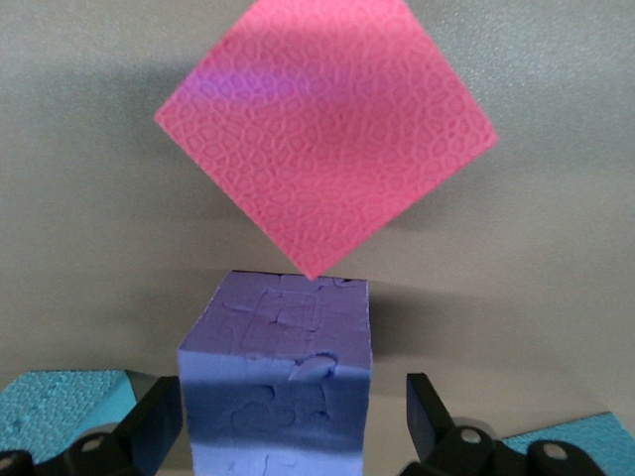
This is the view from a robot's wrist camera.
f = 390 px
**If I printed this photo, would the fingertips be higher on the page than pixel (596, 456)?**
yes

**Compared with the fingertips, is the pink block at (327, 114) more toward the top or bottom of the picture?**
top

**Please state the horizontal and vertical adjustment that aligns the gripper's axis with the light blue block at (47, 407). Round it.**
left: 5in; down: 1in

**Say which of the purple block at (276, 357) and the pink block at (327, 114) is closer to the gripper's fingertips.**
the purple block

